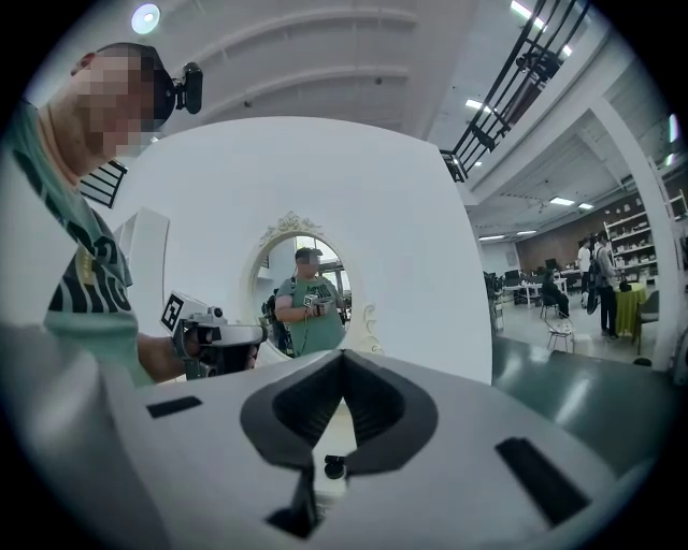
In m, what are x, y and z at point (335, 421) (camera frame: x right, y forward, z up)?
(-0.029, 0.462, -0.537)

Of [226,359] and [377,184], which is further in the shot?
[377,184]

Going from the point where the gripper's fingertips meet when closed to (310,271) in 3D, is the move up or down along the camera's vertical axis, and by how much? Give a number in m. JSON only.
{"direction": "up", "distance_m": 0.060}

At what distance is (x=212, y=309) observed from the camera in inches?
9.24

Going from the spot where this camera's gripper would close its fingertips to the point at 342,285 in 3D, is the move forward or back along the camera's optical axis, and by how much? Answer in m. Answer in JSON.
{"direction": "forward", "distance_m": 0.572}

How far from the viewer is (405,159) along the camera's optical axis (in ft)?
2.49

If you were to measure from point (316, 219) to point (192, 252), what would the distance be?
721mm

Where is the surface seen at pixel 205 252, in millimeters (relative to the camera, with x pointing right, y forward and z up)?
(-721, 694, 104)

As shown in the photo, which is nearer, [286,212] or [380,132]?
[286,212]

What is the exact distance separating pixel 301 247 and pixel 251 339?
56.1 centimetres

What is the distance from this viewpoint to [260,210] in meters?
0.70

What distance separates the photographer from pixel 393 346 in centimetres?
61.0

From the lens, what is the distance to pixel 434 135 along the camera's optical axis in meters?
3.26

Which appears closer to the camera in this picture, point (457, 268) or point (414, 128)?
point (457, 268)

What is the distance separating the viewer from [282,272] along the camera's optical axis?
2.334 ft

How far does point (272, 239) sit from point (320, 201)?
277 millimetres

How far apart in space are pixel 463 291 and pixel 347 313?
0.55m

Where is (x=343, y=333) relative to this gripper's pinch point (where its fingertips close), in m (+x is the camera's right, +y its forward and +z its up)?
(0.005, 0.551, -0.203)

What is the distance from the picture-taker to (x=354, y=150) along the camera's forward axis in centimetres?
76.3

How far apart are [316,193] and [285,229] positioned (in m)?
0.22

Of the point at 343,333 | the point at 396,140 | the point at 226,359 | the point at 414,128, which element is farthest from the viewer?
the point at 414,128

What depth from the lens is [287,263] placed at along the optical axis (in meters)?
0.71

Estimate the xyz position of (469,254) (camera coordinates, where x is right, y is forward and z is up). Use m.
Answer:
(0.619, 0.683, 0.093)

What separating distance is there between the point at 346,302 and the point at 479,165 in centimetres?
340.8

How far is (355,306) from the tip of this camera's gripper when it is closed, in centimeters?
53.3

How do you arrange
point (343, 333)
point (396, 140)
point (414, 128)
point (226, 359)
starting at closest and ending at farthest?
point (226, 359) < point (343, 333) < point (396, 140) < point (414, 128)

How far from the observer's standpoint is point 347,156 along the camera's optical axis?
754 millimetres
